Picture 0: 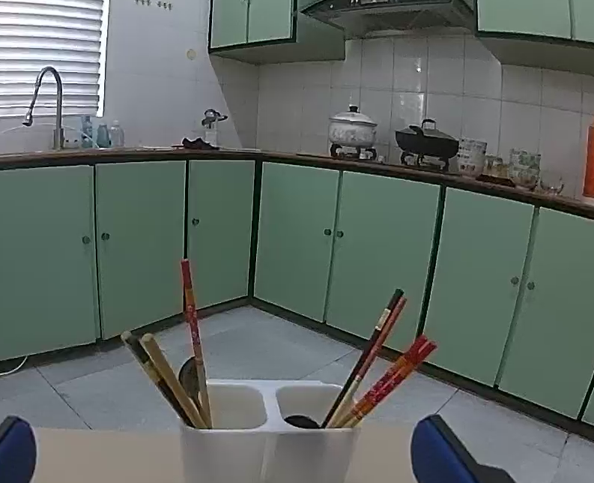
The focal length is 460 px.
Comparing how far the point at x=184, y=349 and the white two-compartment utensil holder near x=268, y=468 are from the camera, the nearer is the white two-compartment utensil holder near x=268, y=468.
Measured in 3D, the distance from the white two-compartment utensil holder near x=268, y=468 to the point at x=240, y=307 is 2.02 m.
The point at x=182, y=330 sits 1.96 m from the camera.
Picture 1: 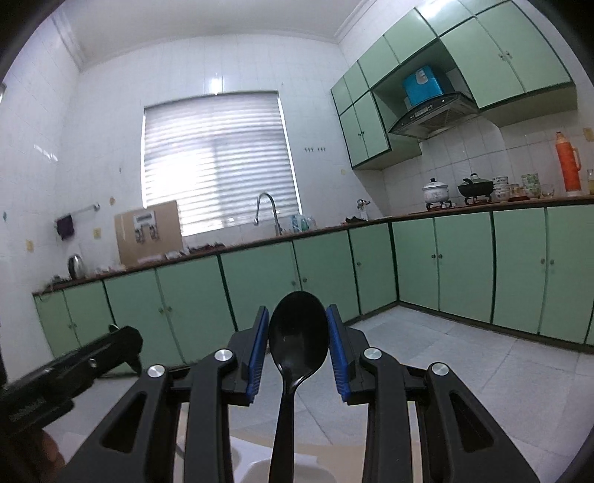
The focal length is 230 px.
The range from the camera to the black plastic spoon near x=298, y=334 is 0.11 m.
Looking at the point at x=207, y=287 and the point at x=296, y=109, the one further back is the point at x=296, y=109.
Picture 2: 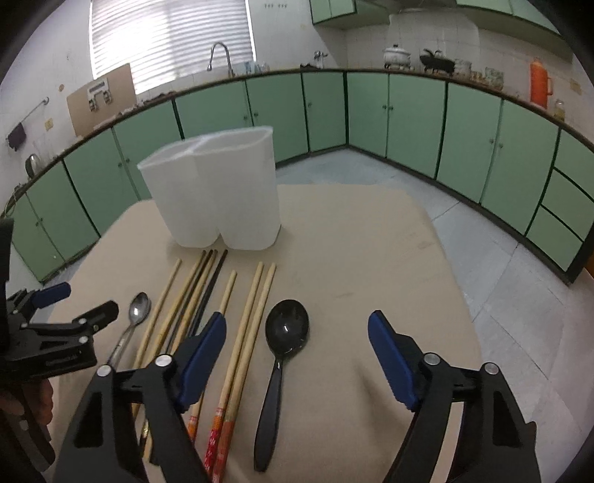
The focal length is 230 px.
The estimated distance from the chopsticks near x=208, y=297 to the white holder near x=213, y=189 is 0.10 m.
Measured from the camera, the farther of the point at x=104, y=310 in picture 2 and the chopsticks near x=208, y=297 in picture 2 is the chopsticks near x=208, y=297 in picture 2.
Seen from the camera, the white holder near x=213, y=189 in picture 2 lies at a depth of 0.20 m.
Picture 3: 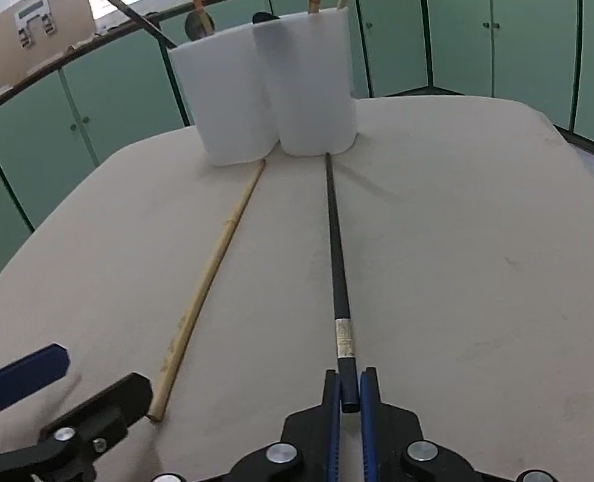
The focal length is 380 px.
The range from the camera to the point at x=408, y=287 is 0.17 m.
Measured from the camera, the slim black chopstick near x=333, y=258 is 0.19 m away.
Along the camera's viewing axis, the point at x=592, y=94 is 1.06 m out.
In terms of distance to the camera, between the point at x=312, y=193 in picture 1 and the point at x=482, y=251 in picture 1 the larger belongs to the point at x=312, y=193 in picture 1.
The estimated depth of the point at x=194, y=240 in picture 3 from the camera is 0.25 m.
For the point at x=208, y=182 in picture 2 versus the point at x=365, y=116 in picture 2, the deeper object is the point at x=365, y=116 in picture 2.
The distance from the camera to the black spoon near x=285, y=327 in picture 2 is 0.17 m.
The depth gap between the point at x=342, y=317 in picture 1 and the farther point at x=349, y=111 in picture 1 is 0.38 m.
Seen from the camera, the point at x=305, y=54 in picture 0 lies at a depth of 2.45 m.
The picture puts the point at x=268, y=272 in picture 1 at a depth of 1.46 m.
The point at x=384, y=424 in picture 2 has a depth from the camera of 0.11 m.
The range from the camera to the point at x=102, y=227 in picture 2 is 1.20 m.
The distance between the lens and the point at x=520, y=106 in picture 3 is 0.34 m.
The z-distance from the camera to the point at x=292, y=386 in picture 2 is 0.14 m.
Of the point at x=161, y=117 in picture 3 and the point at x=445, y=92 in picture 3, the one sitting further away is the point at x=445, y=92 in picture 3.
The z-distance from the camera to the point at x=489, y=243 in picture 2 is 0.90 m.
